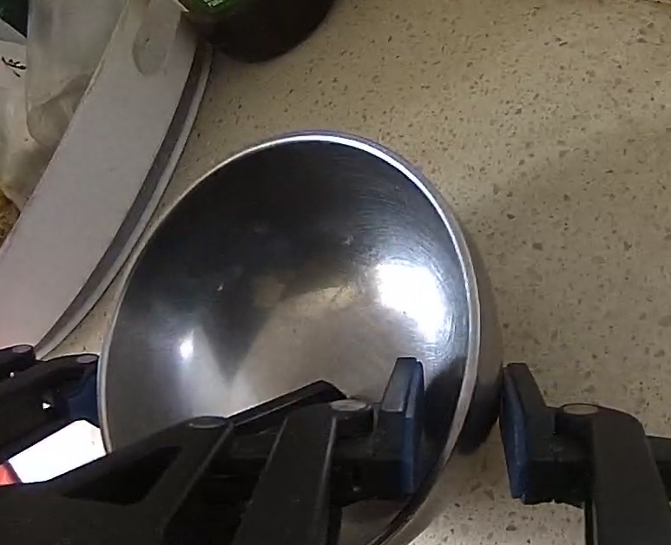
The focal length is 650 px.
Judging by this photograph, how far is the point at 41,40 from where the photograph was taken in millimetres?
276

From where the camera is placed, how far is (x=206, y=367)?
17.3 centimetres

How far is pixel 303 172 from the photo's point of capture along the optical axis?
153 mm

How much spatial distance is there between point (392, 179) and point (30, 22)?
0.813 feet

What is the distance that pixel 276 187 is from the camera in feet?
0.519

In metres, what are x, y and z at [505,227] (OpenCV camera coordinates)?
(0.052, -0.014, 0.195)

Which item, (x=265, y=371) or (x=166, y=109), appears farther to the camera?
(x=166, y=109)

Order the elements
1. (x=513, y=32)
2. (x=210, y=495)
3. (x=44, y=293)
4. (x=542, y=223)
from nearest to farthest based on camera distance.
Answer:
(x=210, y=495) < (x=542, y=223) < (x=513, y=32) < (x=44, y=293)

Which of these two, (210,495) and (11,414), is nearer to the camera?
(210,495)

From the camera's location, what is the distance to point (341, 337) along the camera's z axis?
0.166 metres

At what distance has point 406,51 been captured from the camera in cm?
24.3

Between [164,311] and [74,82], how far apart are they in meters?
0.134

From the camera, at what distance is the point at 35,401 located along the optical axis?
17.5cm

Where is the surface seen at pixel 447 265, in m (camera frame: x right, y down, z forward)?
(0.024, -0.001, 0.138)

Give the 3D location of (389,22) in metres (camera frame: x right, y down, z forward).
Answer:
(0.020, -0.103, 0.255)

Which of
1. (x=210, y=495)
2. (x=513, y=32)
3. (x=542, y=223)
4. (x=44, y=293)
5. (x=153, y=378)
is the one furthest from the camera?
(x=44, y=293)

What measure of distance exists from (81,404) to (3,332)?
124mm

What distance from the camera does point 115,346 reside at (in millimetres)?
162

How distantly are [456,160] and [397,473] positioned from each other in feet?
0.463

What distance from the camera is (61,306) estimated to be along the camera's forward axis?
272 millimetres

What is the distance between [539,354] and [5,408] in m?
0.153

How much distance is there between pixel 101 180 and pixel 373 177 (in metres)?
0.157

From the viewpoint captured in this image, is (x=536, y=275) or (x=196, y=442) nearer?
(x=196, y=442)
